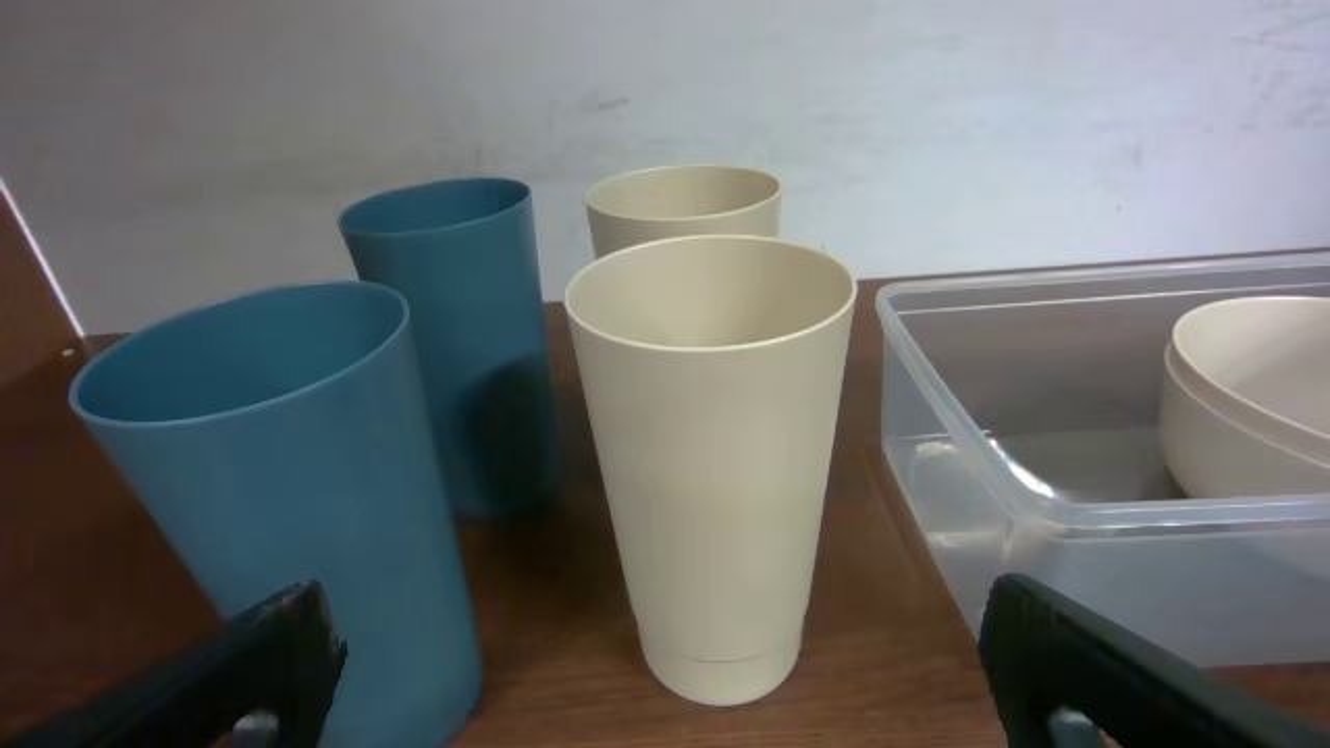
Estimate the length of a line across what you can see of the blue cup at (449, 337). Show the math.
True size ≈ 17.9 cm
Edges: (432, 184), (469, 517)
Apparent size = √((469 − 432)² + (517 − 184)²) = 335 px
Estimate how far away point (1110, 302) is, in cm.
36.7
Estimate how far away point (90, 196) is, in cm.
57.1
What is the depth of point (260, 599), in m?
0.19
